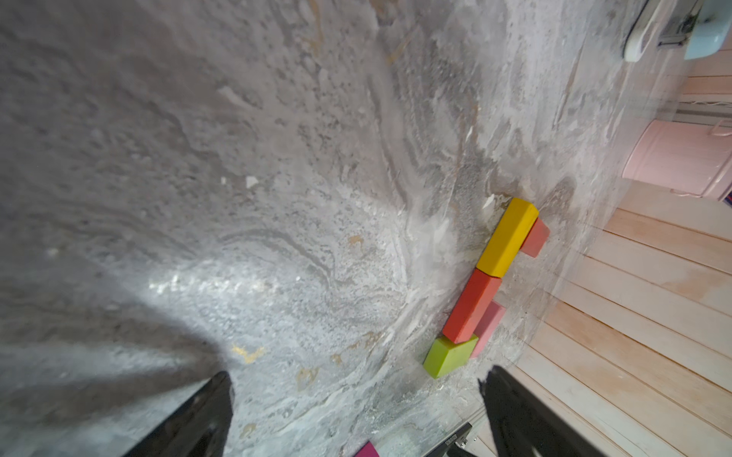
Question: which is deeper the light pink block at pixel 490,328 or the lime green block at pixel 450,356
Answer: The light pink block

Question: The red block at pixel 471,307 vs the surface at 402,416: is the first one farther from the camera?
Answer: No

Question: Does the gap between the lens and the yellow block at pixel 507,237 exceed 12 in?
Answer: No

